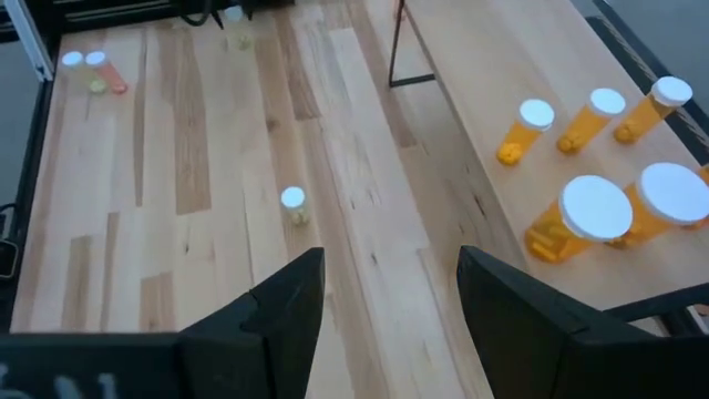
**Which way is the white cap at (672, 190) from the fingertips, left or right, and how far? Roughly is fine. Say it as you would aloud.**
twenty centimetres to the right

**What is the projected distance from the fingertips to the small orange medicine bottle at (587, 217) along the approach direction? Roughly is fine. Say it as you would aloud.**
twelve centimetres

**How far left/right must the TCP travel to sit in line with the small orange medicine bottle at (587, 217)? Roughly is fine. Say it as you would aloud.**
fourteen centimetres to the right

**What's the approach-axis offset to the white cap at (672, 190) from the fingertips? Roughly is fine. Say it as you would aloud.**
thirteen centimetres

